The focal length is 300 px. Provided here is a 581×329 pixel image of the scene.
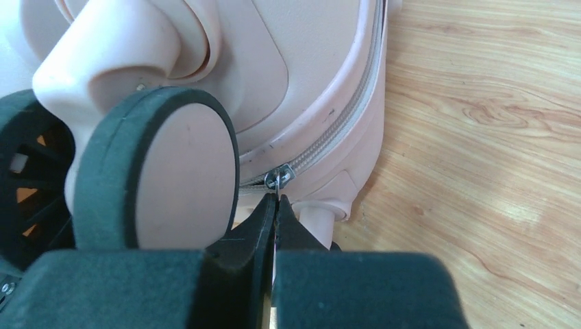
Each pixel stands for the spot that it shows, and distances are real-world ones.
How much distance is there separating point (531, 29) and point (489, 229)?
188 mm

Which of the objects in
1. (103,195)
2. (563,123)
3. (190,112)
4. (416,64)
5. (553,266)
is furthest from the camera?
(416,64)

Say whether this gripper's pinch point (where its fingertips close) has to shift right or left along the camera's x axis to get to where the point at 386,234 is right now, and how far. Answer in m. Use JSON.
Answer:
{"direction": "right", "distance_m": 0.084}

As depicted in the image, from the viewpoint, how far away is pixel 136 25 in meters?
0.087

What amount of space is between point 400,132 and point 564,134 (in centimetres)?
11.3

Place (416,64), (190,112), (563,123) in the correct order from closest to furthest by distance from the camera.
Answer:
(190,112), (563,123), (416,64)

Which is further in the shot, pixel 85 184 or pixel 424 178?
pixel 424 178

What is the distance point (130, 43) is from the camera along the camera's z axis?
85 mm

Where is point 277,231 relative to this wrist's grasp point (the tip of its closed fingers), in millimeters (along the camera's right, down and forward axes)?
(2, 3, -53)

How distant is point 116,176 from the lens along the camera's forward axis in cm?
6.6

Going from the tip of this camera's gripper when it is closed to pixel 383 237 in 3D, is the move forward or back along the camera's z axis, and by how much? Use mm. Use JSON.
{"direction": "forward", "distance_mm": 83}

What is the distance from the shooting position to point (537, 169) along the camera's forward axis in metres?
0.210

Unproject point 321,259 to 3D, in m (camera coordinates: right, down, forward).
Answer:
(0.004, 0.011, 0.033)

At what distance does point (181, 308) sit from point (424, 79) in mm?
301

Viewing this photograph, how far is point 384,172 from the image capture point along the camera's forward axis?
25.5 cm

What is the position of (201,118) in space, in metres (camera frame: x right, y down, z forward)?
(-0.027, -0.014, 0.092)

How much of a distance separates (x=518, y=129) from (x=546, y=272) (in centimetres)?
10.6

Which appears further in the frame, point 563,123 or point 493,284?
point 563,123

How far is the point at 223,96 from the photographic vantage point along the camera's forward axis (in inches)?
4.76

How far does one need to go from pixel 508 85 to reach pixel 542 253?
0.452 feet

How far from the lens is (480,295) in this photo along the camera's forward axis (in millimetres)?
192

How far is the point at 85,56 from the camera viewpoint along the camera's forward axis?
79mm

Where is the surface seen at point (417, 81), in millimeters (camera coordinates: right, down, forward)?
(125, -78, 281)

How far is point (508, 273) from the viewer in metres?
0.191

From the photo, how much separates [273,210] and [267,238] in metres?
0.030

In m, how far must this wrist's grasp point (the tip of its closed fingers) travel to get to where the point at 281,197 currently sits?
0.009

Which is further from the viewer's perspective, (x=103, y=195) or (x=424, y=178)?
(x=424, y=178)
